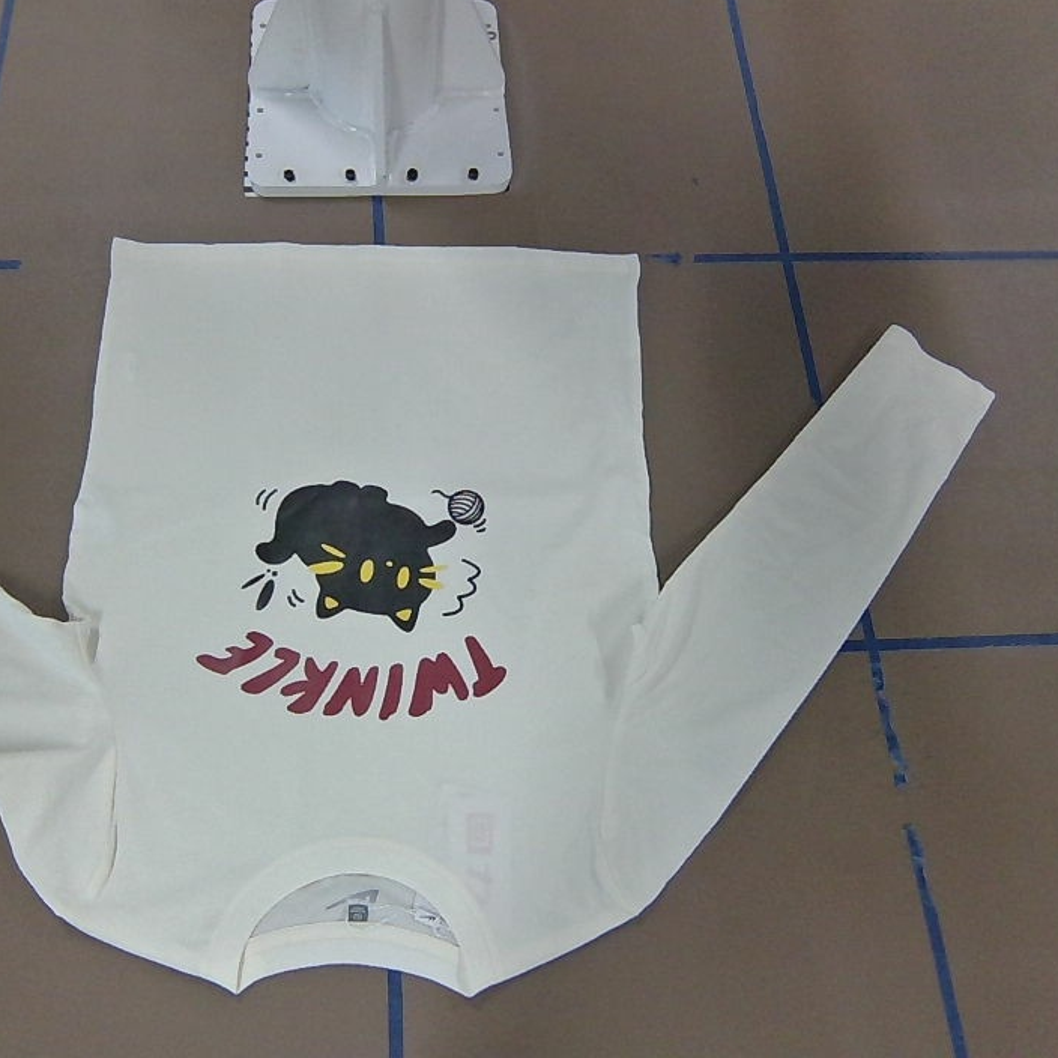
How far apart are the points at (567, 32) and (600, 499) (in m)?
0.573
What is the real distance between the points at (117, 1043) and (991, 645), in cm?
73.7
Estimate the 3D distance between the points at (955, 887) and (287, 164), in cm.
86.2
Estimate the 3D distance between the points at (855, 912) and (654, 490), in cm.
36.6
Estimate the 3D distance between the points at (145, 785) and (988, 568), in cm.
71.6
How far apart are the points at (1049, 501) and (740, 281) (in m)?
0.343
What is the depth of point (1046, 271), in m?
1.028
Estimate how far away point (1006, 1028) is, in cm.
74.4
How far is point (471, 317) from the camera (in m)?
0.972
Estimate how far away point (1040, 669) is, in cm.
85.1
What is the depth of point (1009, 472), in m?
0.929
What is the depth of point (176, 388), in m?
0.926
